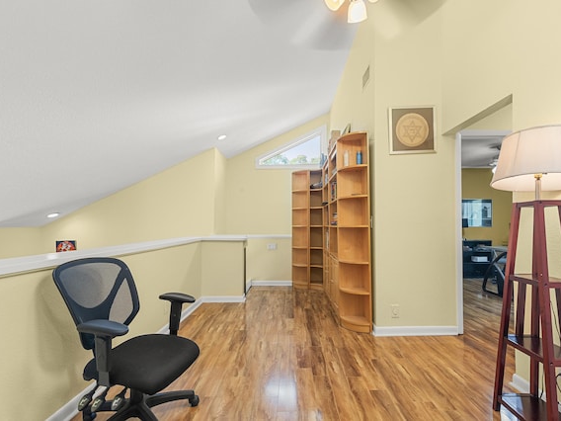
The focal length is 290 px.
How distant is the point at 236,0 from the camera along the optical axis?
220 centimetres

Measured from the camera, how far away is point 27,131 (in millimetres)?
2252

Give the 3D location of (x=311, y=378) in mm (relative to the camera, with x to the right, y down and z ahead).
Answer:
(235, 1245, 2156)

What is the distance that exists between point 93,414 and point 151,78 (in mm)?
2353

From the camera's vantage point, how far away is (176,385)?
2088 millimetres

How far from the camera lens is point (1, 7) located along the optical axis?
1.39 metres

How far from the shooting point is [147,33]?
2.00 metres

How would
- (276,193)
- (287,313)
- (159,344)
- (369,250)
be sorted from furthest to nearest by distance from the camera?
(276,193) > (287,313) > (369,250) > (159,344)

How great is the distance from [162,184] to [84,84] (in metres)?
3.17

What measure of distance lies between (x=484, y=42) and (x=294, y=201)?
3.64 m

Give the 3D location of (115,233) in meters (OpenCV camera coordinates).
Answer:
(-2.89, 0.41, 5.19)

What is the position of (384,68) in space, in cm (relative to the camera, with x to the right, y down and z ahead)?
(111, -151, 306)

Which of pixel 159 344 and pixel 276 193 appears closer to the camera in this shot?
pixel 159 344

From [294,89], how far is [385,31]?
1.54 m

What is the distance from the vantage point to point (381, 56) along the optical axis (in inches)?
120

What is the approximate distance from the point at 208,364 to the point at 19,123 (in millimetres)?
2285

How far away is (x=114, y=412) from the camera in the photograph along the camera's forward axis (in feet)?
5.89

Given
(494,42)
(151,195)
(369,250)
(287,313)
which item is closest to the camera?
(494,42)

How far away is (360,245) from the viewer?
3.27m

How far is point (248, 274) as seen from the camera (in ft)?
18.9

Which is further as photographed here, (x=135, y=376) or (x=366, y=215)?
(x=366, y=215)

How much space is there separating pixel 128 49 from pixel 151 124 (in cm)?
116
